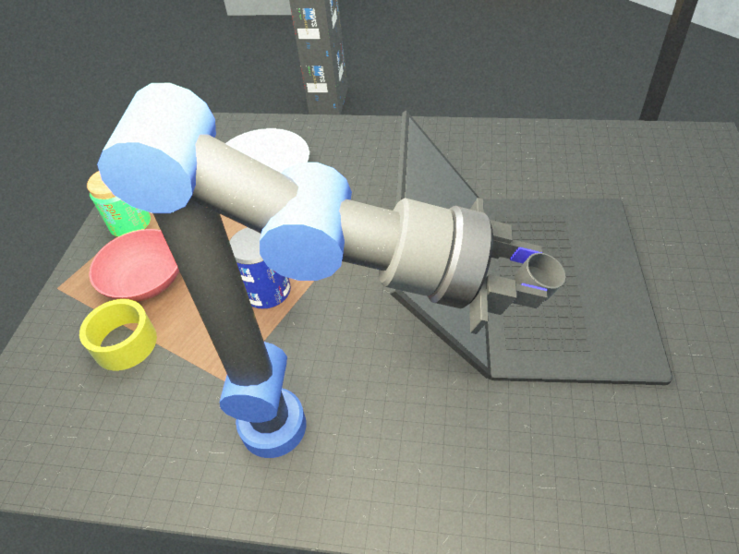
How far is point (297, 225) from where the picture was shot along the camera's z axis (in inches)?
17.15

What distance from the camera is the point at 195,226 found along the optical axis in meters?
0.473

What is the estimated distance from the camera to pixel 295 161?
112.2 cm

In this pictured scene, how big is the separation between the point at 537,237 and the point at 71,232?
5.809 feet

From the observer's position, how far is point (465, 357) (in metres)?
0.765

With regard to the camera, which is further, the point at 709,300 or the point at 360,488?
the point at 709,300

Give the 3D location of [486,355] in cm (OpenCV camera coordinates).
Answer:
(15.6, 10.6, 80.4)

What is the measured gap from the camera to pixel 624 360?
31.30 inches

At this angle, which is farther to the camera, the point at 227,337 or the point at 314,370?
the point at 314,370

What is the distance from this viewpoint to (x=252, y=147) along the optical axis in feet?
3.770

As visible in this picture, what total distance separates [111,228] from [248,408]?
516 millimetres

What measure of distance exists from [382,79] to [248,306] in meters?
2.227

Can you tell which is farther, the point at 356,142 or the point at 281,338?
the point at 356,142

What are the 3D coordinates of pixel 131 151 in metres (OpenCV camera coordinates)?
(-0.159, -0.083, 0.401)

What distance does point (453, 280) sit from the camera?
0.466 meters

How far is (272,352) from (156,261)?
39.8 cm

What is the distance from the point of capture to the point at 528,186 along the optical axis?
3.432 feet
